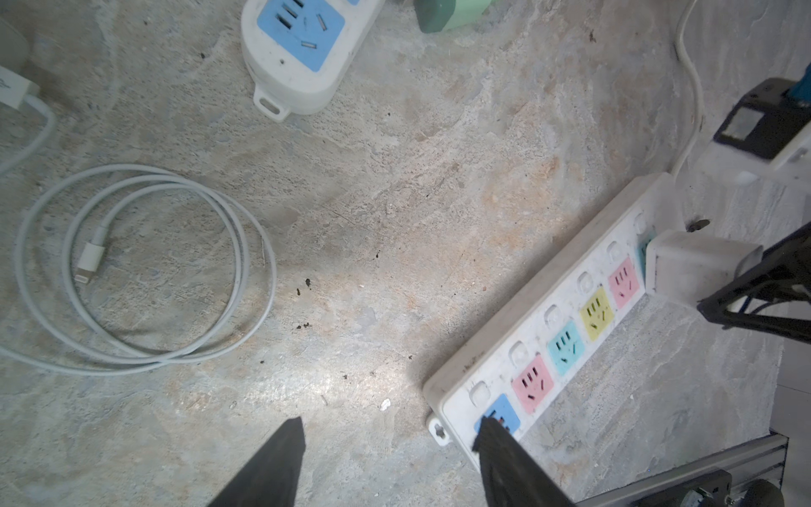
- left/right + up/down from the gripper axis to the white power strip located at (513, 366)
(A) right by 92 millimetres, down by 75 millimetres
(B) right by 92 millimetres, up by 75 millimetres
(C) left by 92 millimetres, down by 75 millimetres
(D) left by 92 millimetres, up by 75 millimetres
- (A)
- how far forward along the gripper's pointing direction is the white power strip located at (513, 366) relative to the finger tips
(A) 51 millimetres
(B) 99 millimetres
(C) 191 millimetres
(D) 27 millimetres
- (B)
